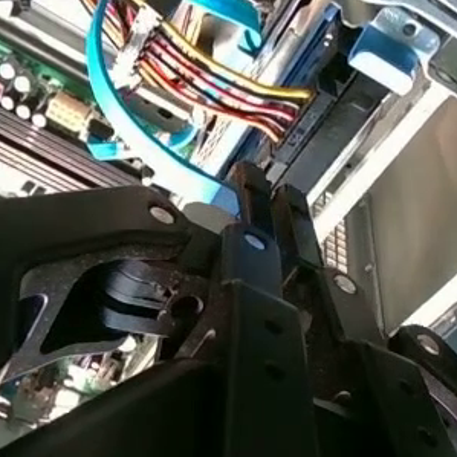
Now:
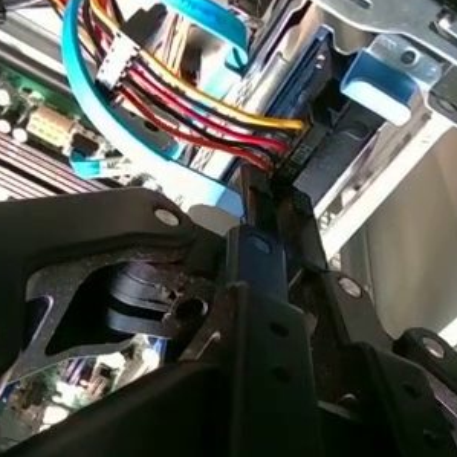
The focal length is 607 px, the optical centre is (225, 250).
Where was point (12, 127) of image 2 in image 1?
[32, 113]
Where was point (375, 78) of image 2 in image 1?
[379, 50]
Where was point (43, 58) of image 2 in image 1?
[61, 47]
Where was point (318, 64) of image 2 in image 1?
[326, 43]
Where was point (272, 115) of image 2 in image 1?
[285, 86]
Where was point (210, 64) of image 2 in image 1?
[222, 51]
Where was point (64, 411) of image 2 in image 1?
[75, 396]
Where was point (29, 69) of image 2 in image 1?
[48, 57]
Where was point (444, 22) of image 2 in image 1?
out of view
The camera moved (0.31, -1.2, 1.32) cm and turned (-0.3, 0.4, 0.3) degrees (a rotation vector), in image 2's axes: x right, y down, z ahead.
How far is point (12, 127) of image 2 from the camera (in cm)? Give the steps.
Same point in image 1: (32, 113)
Lens distortion: small
Without the rotation = (32, 113) rotated by (0.3, -0.4, -0.3) degrees = (26, 110)
Parallax in y = 110 - 127 = -17 px
Pixels from centre = 110 - 250 = -140 px
Depth = (focal length × move down - pixels from centre × move ahead) / parallax = (607 × (-1.2) - (-140) × 1.32) / (-17) = (-728.4 - (-184.8)) / (-17) = -543.6 / (-17) = 32.0 cm
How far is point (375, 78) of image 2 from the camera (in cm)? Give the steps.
Same point in image 1: (379, 50)
Lens distortion: small
Without the rotation = (379, 50) rotated by (0.3, -0.4, -0.3) degrees = (374, 46)
Parallax in y = 46 - 78 = -32 px
Pixels from centre = 46 - 250 = -204 px
Depth = (focal length × move down - pixels from centre × move ahead) / parallax = (607 × (-1.2) - (-204) × 1.32) / (-32) = (-728.4 - (-269.28)) / (-32) = -459.12 / (-32) = 14.3 cm
